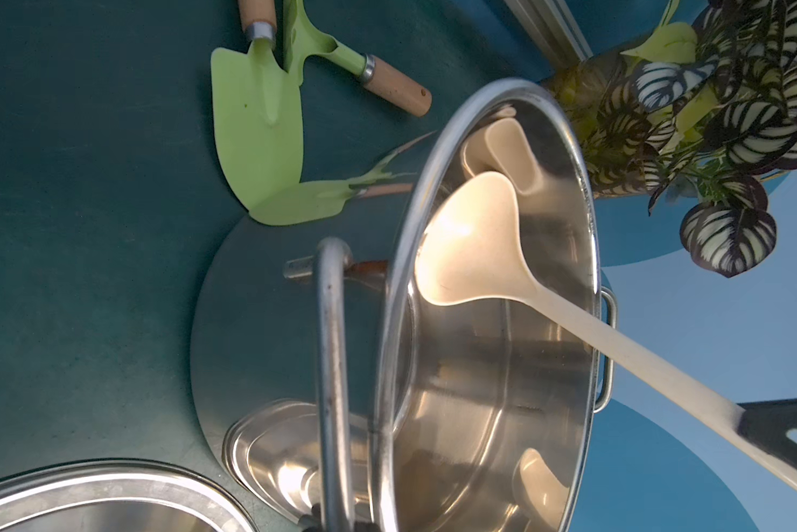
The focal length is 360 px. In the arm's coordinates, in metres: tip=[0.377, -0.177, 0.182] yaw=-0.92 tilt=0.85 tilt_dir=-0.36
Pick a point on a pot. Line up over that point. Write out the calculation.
Pot: pixel (470, 381)
Where the gripper would land: (149, 387)
Error right in the image ≈ 0.225 m
Error up in the image ≈ -0.020 m
Image right, in the arm's axes = (cos(yaw), sin(yaw)) = (cos(-0.92), sin(-0.92)) = (0.606, -0.796)
Image up, in the arm's axes = (-sin(yaw), cos(yaw)) = (0.796, 0.606)
Move = error right × image right + error up × image up = 0.225 × (0.606, -0.796) + (-0.020) × (0.796, 0.606) = (0.120, -0.191) m
Goal = tip + move = (0.377, -0.177) + (0.120, -0.191) = (0.497, -0.368) m
Distance to move = √(0.120² + (-0.191)²) = 0.226 m
Already lined up (within 0.02 m)? 0.226 ≥ 0.02, so no
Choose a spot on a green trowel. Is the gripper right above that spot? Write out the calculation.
Green trowel: pixel (259, 121)
Where the gripper would land: (149, 387)
Error right in the image ≈ 0.071 m
Error up in the image ≈ 0.163 m
Image right, in the arm's axes = (cos(yaw), sin(yaw)) = (cos(-0.92), sin(-0.92)) = (0.606, -0.796)
Image up, in the arm's axes = (-sin(yaw), cos(yaw)) = (0.796, 0.606)
Move = error right × image right + error up × image up = 0.071 × (0.606, -0.796) + 0.163 × (0.796, 0.606) = (0.173, 0.042) m
Goal = tip + move = (0.377, -0.177) + (0.173, 0.042) = (0.550, -0.135) m
Distance to move = √(0.173² + 0.042²) = 0.178 m
Lined up (within 0.02 m)? 0.178 ≥ 0.02, so no
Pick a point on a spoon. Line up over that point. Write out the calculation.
Spoon: pixel (470, 262)
Where the gripper would land: (149, 387)
Error right in the image ≈ 0.166 m
Error up in the image ≈ 0.071 m
Image right, in the arm's axes = (cos(yaw), sin(yaw)) = (cos(-0.92), sin(-0.92)) = (0.606, -0.796)
Image up, in the arm's axes = (-sin(yaw), cos(yaw)) = (0.796, 0.606)
Move = error right × image right + error up × image up = 0.166 × (0.606, -0.796) + 0.071 × (0.796, 0.606) = (0.157, -0.089) m
Goal = tip + move = (0.377, -0.177) + (0.157, -0.089) = (0.534, -0.266) m
Distance to move = √(0.157² + (-0.089)²) = 0.180 m
Already lined up (within 0.02 m)? 0.180 ≥ 0.02, so no
